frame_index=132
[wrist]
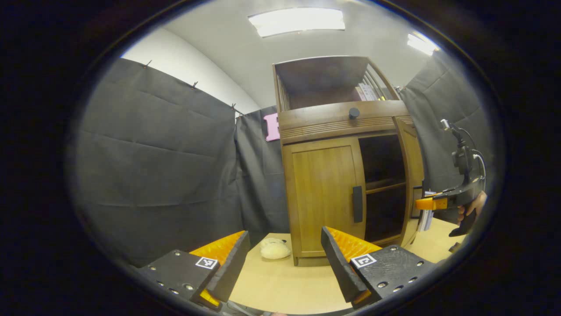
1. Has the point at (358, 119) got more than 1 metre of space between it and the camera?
no
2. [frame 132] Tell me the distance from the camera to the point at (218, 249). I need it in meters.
0.090 metres
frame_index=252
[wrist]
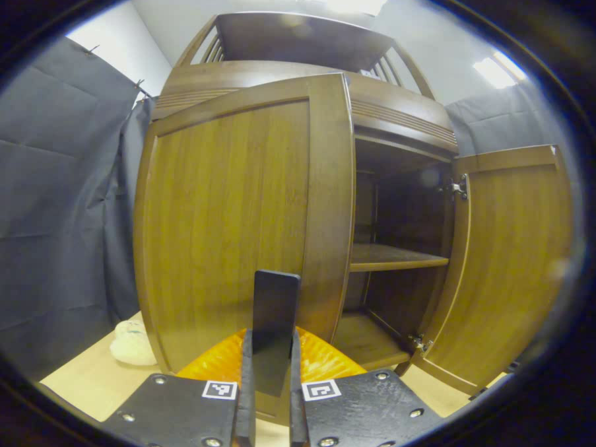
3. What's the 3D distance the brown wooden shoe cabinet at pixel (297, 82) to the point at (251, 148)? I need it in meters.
0.085 metres
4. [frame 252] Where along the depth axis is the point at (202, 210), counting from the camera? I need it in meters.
0.183 metres
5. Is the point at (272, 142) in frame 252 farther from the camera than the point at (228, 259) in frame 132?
yes
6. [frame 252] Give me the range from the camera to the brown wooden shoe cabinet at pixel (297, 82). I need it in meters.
0.154 metres
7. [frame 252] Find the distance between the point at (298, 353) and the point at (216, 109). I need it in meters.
0.250 metres
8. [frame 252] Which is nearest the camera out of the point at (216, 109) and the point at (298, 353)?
the point at (298, 353)
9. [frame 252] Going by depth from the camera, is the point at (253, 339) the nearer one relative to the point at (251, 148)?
yes
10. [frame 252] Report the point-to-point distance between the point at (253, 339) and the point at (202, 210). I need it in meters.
0.136 metres
